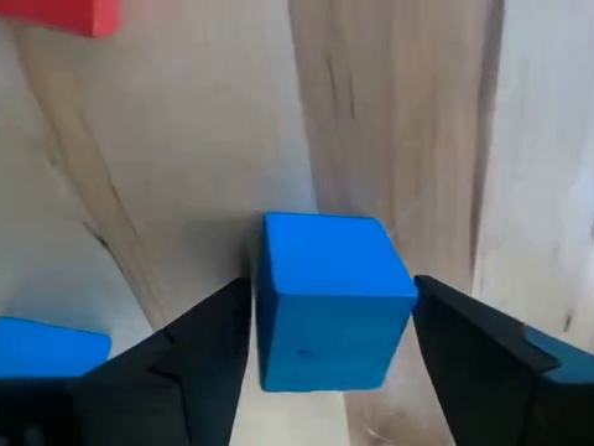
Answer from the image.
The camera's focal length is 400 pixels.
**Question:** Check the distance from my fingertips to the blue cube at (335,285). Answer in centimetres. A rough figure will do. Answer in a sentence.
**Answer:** Distance from the claw tips to the blue cube at (335,285) is estimated at 3 centimetres.

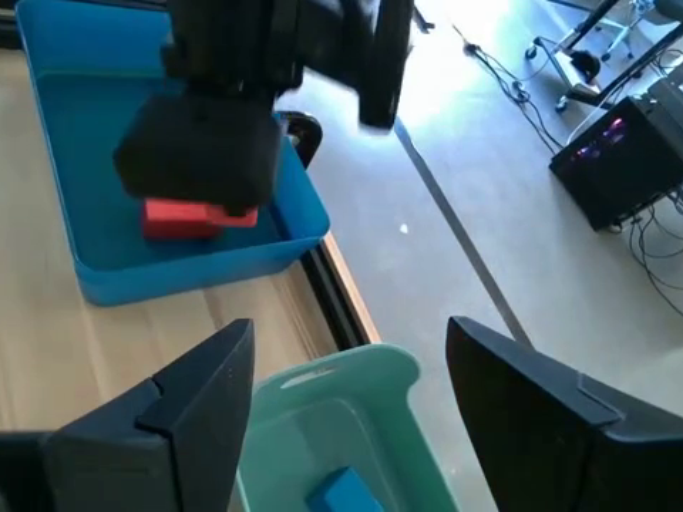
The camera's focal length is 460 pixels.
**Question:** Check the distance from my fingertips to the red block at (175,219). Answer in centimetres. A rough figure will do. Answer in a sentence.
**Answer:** Distance from the claw tips to the red block at (175,219) is estimated at 27 centimetres.

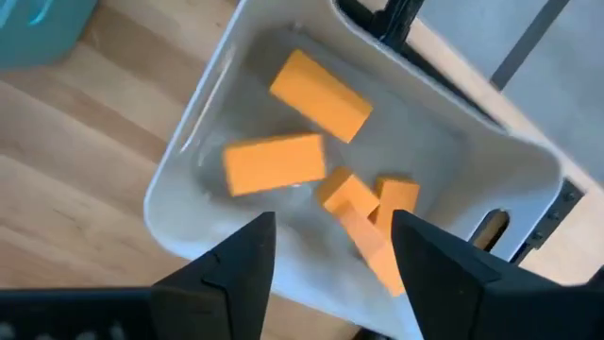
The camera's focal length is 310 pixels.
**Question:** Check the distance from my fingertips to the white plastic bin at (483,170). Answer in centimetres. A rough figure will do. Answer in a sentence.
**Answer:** Distance from the claw tips to the white plastic bin at (483,170) is estimated at 17 centimetres.

